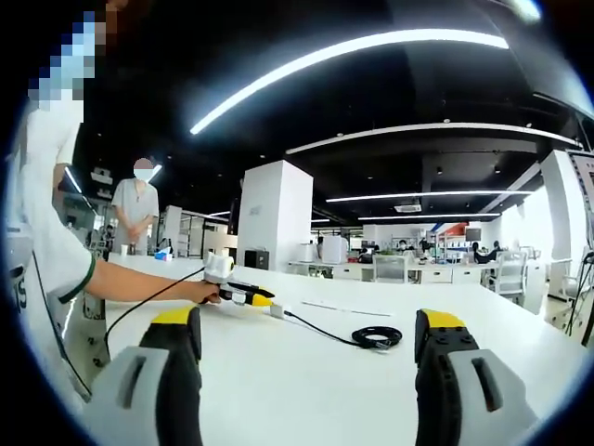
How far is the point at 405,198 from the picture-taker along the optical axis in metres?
4.98

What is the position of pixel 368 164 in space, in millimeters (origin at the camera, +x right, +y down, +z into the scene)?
(1275, -1299, 3825)

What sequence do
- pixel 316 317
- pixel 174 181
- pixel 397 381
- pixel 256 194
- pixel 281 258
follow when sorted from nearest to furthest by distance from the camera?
pixel 397 381, pixel 316 317, pixel 281 258, pixel 256 194, pixel 174 181

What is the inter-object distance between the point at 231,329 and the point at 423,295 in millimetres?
744

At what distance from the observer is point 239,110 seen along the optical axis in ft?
7.91

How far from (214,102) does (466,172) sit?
511.3 centimetres

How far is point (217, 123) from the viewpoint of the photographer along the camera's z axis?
103.32 inches

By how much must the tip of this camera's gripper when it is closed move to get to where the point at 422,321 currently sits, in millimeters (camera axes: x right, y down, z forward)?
(56, 0, -36)

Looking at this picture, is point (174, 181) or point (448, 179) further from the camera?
point (174, 181)

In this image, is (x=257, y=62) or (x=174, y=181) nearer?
(x=257, y=62)

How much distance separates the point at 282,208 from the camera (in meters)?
3.35

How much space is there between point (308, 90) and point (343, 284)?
7.833 feet

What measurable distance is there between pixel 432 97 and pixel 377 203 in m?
3.60

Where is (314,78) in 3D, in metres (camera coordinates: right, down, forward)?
(0.078, -1.839, 1.920)

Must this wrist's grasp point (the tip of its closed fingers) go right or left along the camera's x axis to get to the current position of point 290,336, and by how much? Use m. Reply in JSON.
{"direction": "left", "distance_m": 0.045}

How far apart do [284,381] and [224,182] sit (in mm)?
5091

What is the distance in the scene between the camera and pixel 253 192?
3.65 meters

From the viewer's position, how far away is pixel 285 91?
2141mm

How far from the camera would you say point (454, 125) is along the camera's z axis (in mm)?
1917

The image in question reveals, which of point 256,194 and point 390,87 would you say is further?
point 256,194

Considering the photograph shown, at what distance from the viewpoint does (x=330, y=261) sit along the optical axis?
273.3 cm

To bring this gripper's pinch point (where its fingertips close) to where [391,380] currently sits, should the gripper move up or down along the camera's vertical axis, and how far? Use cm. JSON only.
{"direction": "down", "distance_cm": 15.0}

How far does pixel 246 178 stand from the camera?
12.644 ft

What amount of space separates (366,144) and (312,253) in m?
2.11

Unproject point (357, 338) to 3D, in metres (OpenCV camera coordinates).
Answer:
(0.095, 0.213, 0.323)

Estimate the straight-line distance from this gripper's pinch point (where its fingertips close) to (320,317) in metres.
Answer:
0.40

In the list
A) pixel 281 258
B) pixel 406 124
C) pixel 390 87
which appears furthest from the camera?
pixel 281 258
